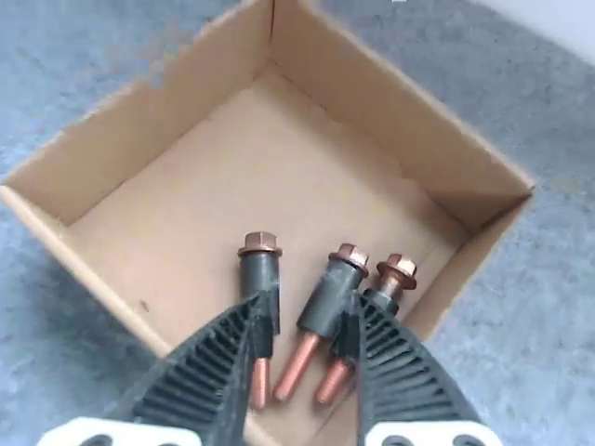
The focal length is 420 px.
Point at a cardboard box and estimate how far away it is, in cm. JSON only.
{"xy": [277, 127], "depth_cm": 23.0}
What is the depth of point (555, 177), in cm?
24.4
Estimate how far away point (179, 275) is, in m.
0.20
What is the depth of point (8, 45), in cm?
23.2
